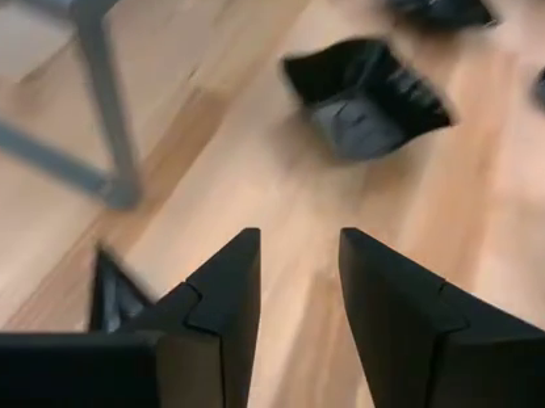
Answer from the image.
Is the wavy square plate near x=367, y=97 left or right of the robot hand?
right
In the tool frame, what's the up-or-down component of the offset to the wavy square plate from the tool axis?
up 6 millimeters
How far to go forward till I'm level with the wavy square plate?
around 200 millimeters
